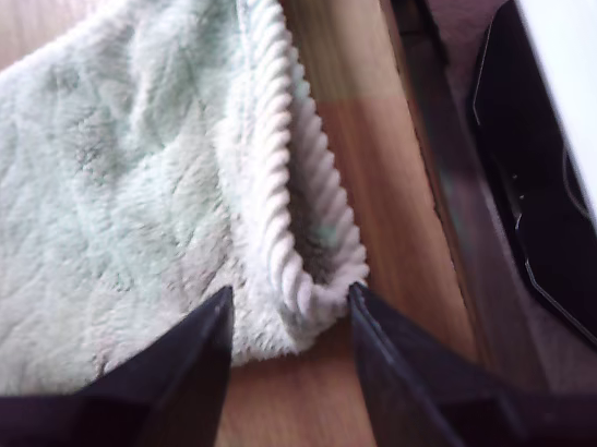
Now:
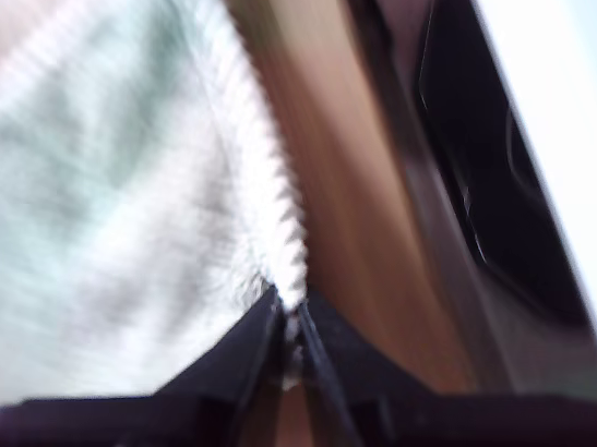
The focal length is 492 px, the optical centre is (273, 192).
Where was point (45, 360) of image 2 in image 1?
[65, 278]
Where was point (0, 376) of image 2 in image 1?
[25, 294]
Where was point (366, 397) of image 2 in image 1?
on the gripper
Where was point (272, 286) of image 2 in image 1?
moved
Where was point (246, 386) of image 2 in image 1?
on the gripper
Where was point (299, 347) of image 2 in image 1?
on the gripper
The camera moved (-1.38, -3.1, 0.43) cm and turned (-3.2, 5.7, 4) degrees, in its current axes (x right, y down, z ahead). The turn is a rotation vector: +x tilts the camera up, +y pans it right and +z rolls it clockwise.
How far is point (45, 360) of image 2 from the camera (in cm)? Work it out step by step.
In image 1: (65, 278)
Lens distortion: small
Corrected for the turn = (65, 278) rotated by (3.2, -5.7, -4) degrees = (13, 270)
Disparity in y = 270 - 360 = -90 px
Pixels from centre = 270 - 192 = 78 px
Depth = (focal length * move down - pixels from centre * move ahead) / disparity = (492 * (-3.1) - 78 * 0.43) / (-90) = (-1525.2 - 33.54) / (-90) = -1558.74 / (-90) = 17.3 cm
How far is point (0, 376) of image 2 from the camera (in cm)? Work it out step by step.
In image 1: (25, 294)
Lens distortion: small
Corrected for the turn = (25, 294) rotated by (3.2, -5.7, -4) degrees = (-29, 290)
Disparity in y = 290 - 376 = -86 px
Pixels from centre = 290 - 192 = 98 px
Depth = (focal length * move down - pixels from centre * move ahead) / disparity = (492 * (-3.1) - 98 * 0.43) / (-86) = (-1525.2 - 42.14) / (-86) = -1567.34 / (-86) = 18.2 cm
